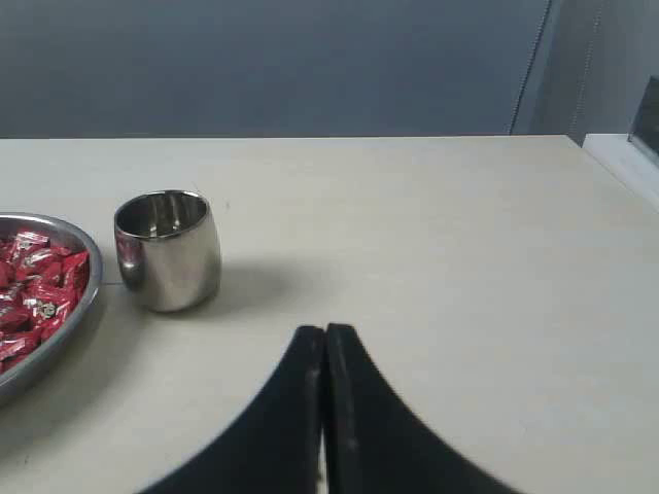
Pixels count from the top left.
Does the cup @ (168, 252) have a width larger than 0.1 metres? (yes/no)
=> No
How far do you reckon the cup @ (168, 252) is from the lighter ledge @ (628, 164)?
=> 0.540 metres
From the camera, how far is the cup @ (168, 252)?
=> 0.345 metres
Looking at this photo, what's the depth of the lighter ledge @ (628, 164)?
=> 0.606 metres
